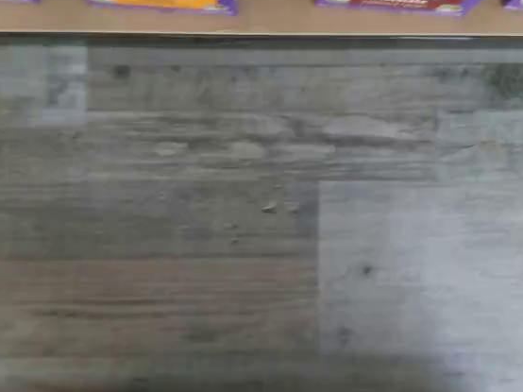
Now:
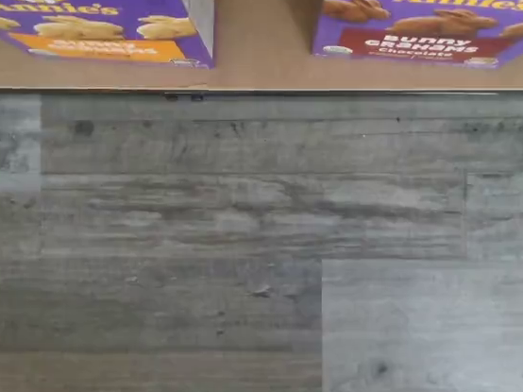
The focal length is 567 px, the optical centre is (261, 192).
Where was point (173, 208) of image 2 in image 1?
[196, 139]
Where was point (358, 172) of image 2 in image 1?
[349, 109]
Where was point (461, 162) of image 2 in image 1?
[432, 101]
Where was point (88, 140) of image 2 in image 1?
[125, 82]
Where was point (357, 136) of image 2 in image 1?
[348, 80]
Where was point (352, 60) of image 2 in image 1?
[346, 11]
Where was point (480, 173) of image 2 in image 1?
[448, 109]
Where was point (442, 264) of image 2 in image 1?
[417, 184]
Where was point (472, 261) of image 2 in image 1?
[441, 181]
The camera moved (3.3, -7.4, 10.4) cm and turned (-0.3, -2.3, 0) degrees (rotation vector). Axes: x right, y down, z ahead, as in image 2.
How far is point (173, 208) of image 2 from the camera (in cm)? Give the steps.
Same point in image 1: (196, 139)
Lens distortion: small
With the camera's turn undone = (196, 139) rotated by (0.3, 2.3, 0) degrees = (219, 136)
Parallax in y = 136 - 208 = -72 px
Pixels from centre = 136 - 192 = -56 px
Depth = (focal length × move down - pixels from centre × move ahead) / parallax = (567 × (-7.4) - (-56) × 10.4) / (-72) = (-4195.8 - (-582.4)) / (-72) = -3613.4 / (-72) = 50.2 cm
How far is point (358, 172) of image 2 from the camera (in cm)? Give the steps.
Same point in image 1: (349, 109)
Lens distortion: small
With the camera's turn undone = (349, 109) rotated by (0.3, 2.3, 0) degrees = (373, 105)
Parallax in y = 105 - 172 = -67 px
Pixels from centre = 105 - 192 = -87 px
Depth = (focal length × move down - pixels from centre × move ahead) / parallax = (567 × (-7.4) - (-87) × 10.4) / (-67) = (-4195.8 - (-904.8)) / (-67) = -3291 / (-67) = 49.1 cm
